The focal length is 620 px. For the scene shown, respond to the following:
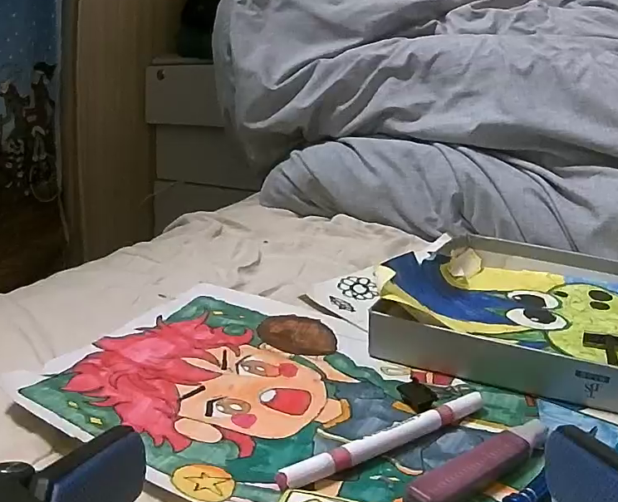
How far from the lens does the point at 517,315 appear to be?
525 millimetres

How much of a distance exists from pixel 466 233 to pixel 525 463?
35.2cm

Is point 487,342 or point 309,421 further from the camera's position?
point 487,342

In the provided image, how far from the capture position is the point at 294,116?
86.5cm

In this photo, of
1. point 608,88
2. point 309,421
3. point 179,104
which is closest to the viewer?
point 309,421

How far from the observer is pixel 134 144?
51.95 inches

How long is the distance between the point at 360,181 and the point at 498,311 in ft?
1.004

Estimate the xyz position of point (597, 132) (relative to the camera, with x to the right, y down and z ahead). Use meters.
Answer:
(0.317, -0.135, 0.628)

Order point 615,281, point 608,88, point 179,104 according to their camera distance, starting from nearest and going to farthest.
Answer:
point 615,281 → point 608,88 → point 179,104

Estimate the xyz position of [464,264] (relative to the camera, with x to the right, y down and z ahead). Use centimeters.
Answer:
(15.9, 1.4, 62.5)

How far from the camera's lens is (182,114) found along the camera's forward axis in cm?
128.2

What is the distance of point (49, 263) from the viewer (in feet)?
3.852

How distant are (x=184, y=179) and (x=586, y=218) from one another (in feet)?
3.094

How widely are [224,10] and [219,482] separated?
2.721 ft

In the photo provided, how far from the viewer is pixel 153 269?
61.0 centimetres

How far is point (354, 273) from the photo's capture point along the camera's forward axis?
609 mm

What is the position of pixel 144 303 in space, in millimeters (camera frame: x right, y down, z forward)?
(-141, 44, 522)

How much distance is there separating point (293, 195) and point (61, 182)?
58.3 cm

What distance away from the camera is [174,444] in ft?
1.076

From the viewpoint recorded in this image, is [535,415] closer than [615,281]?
Yes

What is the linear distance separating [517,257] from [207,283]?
0.320 m

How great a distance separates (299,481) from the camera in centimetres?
29.8
